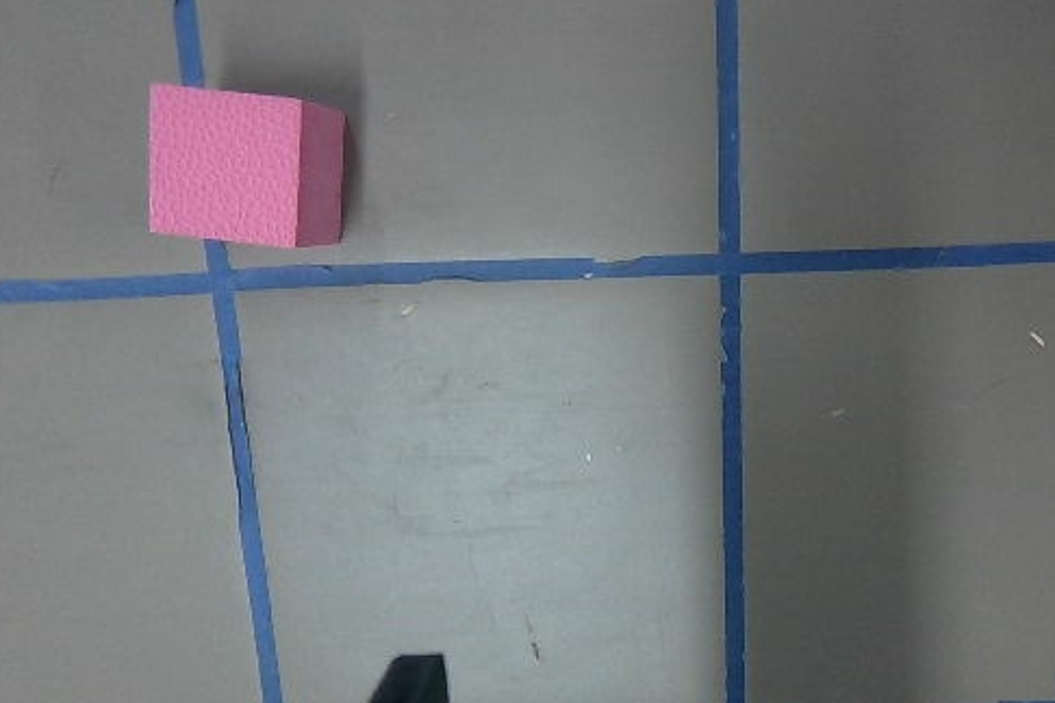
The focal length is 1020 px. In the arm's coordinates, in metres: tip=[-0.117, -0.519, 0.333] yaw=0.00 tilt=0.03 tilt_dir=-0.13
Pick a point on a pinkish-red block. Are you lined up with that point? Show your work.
Pinkish-red block: at (244, 163)
Spot straight below the gripper: (696, 353)
Error right in the image ~ -0.183 m
Error up in the image ~ 0.091 m
Image right, in the arm's axes = (cos(yaw), sin(yaw)) = (cos(0.00), sin(0.00)) = (1.000, 0.000)
Image up, in the arm's axes = (-sin(yaw), cos(yaw)) = (0.000, 1.000)
Move = error right * image right + error up * image up = -0.183 * (1.000, 0.000) + 0.091 * (0.000, 1.000) = (-0.183, 0.091) m
Goal = tip + move = (-0.117, -0.519) + (-0.183, 0.091) = (-0.300, -0.428) m
Length of the move = sqrt((-0.183)**2 + 0.091**2) = 0.204 m
Lined up (within 0.02 m)? 0.204 >= 0.02, so no
